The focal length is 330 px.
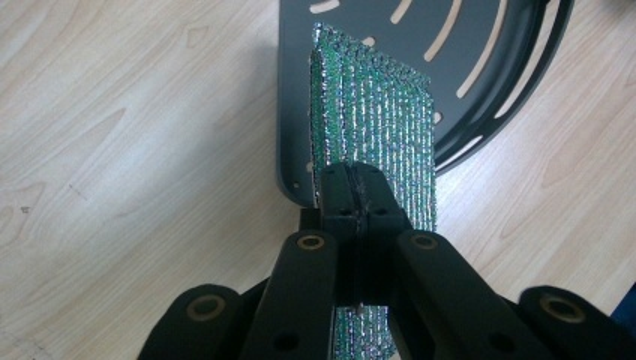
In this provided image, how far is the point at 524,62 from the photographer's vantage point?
0.27m

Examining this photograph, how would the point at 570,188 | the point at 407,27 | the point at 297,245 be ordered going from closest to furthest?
the point at 297,245 → the point at 407,27 → the point at 570,188

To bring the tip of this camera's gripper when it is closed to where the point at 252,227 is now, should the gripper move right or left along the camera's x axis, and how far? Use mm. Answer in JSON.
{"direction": "left", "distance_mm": 57}

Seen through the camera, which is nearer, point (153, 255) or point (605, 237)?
point (153, 255)

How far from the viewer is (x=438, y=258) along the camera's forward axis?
0.07 metres

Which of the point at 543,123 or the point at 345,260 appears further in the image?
the point at 543,123

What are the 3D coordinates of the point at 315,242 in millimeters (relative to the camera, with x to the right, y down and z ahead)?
(-1, 15, 77)

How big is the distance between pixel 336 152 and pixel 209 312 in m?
0.09

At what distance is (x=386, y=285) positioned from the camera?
0.276 feet

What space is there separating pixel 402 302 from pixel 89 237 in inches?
9.04

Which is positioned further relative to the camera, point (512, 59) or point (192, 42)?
point (512, 59)

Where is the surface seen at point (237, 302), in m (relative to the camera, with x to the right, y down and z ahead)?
(-0.015, 0.022, 0.060)

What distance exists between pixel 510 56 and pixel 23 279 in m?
0.40

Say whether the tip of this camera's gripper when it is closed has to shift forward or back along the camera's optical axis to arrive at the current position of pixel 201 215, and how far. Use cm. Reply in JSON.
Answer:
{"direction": "forward", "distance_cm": 11.9}

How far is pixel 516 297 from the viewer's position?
0.880 feet

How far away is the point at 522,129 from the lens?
273mm

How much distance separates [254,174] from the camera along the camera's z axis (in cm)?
23.9

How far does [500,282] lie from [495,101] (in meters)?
0.15

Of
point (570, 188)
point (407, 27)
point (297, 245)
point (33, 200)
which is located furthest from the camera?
point (570, 188)

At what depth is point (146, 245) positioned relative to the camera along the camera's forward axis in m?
0.23

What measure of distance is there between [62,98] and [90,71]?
0.03 m

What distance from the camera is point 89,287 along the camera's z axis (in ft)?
0.73

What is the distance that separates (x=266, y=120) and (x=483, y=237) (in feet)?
0.65

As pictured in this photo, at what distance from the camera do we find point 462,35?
26.6 cm

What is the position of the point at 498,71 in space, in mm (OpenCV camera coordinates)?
(150, -91, 269)

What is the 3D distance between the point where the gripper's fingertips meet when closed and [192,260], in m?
0.16

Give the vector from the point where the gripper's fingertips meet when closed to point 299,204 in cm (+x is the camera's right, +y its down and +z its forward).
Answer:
(-2.4, 1.1, 12.7)
